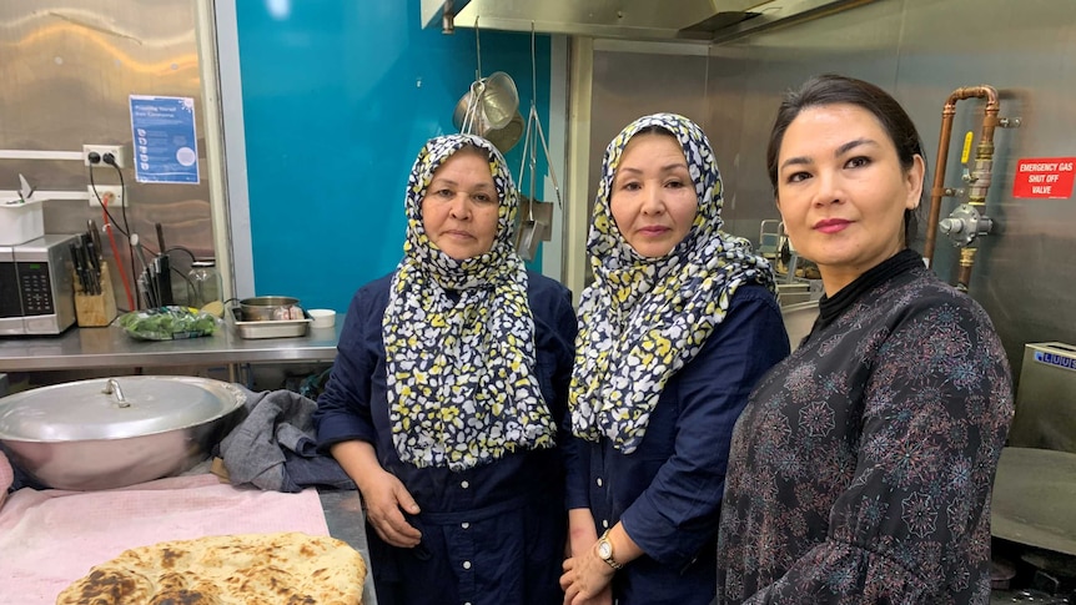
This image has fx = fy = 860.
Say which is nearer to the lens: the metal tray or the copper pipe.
The nearer one is the copper pipe.
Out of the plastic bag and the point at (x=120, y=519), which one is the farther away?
The plastic bag.
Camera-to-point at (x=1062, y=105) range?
The point at (x=1062, y=105) sits about 2.00m away.
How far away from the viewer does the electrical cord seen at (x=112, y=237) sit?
Close to 2.94m.
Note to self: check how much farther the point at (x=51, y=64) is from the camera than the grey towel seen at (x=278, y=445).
Close to 1.02m.
